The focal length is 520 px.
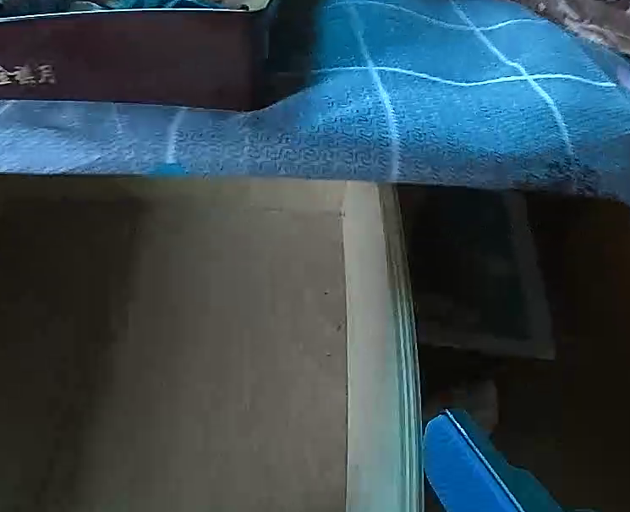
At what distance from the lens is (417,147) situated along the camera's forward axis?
24.3 centimetres

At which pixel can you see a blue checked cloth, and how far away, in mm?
(464, 90), 282 mm

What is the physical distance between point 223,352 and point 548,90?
10.64 inches

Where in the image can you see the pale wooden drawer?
(371,344)

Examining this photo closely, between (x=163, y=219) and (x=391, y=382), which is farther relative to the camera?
(x=163, y=219)

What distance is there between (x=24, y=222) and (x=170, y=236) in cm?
12.9

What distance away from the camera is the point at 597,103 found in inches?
11.14

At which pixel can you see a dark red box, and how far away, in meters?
[75,64], 0.234 meters

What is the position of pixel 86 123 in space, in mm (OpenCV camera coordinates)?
(-112, -67, 237)

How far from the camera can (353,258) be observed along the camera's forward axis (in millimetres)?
376

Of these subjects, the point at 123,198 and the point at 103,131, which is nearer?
the point at 103,131

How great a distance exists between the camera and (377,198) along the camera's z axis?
286mm

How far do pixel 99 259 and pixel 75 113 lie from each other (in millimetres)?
161

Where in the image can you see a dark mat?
(481, 276)

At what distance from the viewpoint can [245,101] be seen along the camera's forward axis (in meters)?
0.248

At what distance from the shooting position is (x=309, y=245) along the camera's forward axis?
1.321 feet

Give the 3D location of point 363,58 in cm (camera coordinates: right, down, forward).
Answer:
(3.3, -12.0, 30.6)

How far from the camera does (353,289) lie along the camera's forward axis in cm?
36.1

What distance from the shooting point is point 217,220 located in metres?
0.409

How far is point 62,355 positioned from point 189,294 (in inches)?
4.00
